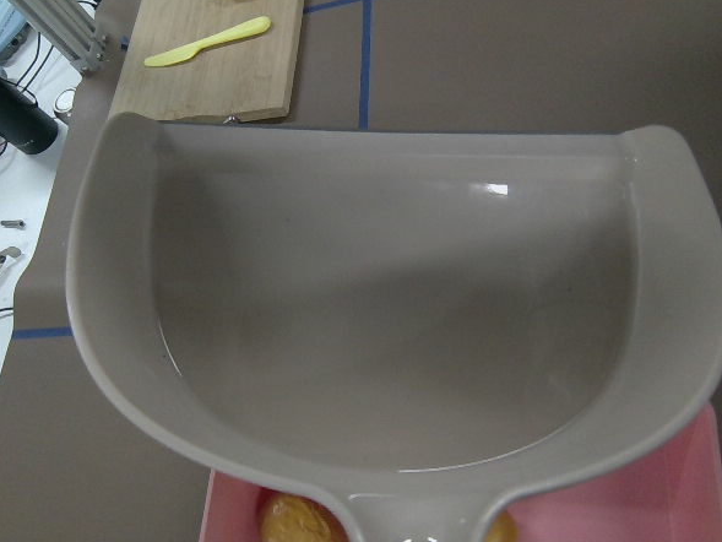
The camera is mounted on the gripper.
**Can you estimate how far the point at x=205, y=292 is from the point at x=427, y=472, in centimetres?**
~12.1cm

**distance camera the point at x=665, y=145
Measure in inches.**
~9.3in

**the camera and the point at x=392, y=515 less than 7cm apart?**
no

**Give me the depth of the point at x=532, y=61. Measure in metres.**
~0.587m

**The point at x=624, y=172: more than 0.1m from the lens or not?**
yes

